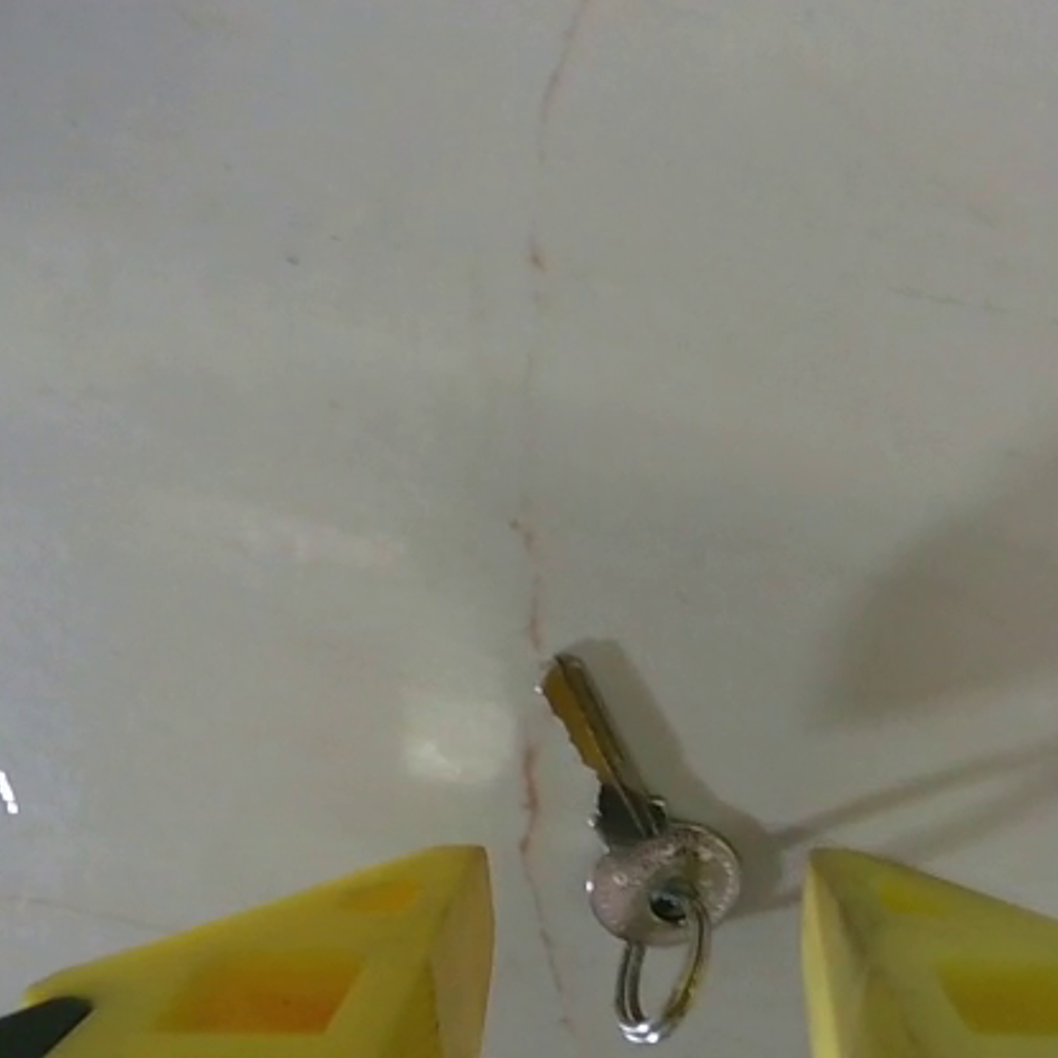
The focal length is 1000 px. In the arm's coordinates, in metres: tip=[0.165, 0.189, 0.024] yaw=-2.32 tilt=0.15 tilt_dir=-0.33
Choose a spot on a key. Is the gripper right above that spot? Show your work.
Key: at (625, 822)
Spot straight below the gripper: (654, 838)
Error right in the picture ≈ -0.003 m
Error up in the picture ≈ 0.002 m
Picture right, in the arm's axes = (cos(yaw), sin(yaw)) = (cos(-2.32), sin(-2.32)) = (-0.681, -0.732)
Picture up, in the arm's axes = (-sin(yaw), cos(yaw)) = (0.732, -0.681)
Move = error right × picture right + error up × picture up = -0.003 × (-0.681, -0.732) + 0.002 × (0.732, -0.681) = (0.004, 0.001) m
New position = tip + move = (0.165, 0.189) + (0.004, 0.001) = (0.169, 0.190) m
Distance to move = √(0.004² + 0.001²) = 0.004 m
Lined up (within 0.02 m)? 0.004 < 0.02, so yes
